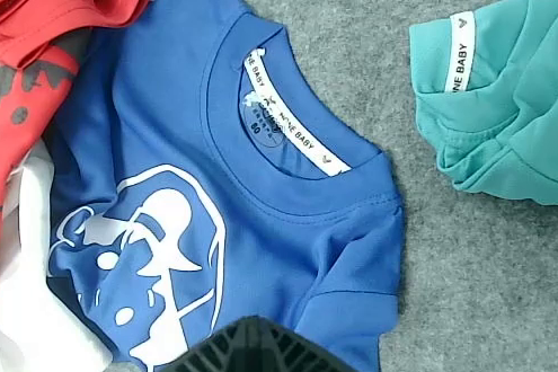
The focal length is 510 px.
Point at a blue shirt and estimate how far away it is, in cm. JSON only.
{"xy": [195, 218], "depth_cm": 28.5}
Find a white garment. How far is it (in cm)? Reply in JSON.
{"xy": [29, 344], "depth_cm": 29.8}
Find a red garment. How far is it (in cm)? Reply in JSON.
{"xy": [5, 65], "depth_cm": 27.7}
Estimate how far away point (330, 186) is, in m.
0.27
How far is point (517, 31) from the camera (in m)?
0.23
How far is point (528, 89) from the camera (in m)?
0.22
